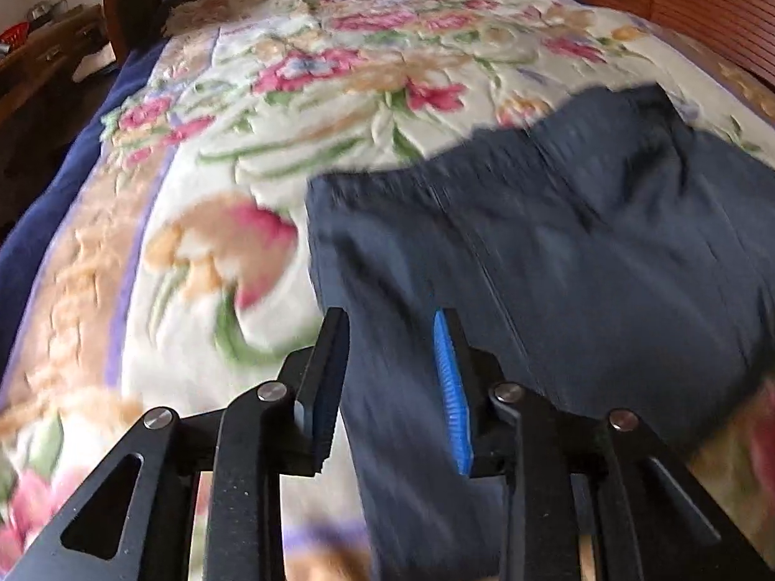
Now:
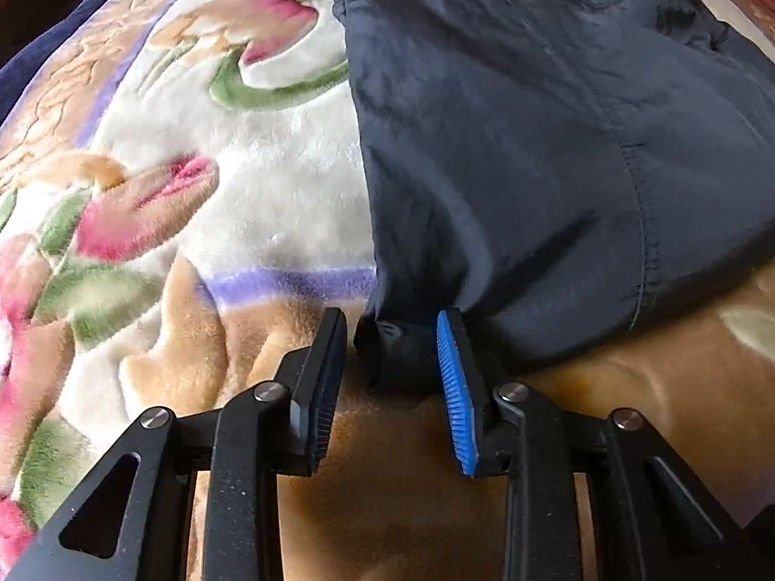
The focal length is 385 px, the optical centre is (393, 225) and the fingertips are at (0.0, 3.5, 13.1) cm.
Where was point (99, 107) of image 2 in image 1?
[116, 342]
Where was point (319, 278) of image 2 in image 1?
[341, 531]
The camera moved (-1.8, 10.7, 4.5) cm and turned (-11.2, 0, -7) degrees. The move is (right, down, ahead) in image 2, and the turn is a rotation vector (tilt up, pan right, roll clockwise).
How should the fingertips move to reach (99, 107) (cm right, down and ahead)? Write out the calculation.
Match in image 1: (116, 342)
Lens distortion: too large to triangulate
Depth by eye ≈ 21.6 cm
Right of the camera ≈ -22.0 cm
Down from the camera ≈ -8.9 cm
From the fingertips = (right, down, depth) - fingertips = (-22.0, -8.9, 21.6) - (0.0, 3.5, 13.1) = (-22.0, -12.4, 8.5) cm
If I closed now, would that point be between the fingertips? no
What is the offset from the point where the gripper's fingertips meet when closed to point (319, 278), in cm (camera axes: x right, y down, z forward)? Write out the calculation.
Match in image 1: (341, 531)
Lens distortion: too large to triangulate
Depth by eye ≈ 13.9 cm
Right of the camera = (x - centre x) × depth / focal length = (319 - 393) × 13.9 / 385 = -2.7 cm
Down from the camera = (y - centre y) × depth / focal length = (278 - 225) × 13.9 / 385 = 1.9 cm
From the fingertips = (right, down, depth) - fingertips = (-2.7, 1.9, 13.9) - (0.0, 3.5, 13.1) = (-2.7, -1.6, 0.8) cm
If I closed now, would that point be between the fingertips? maybe
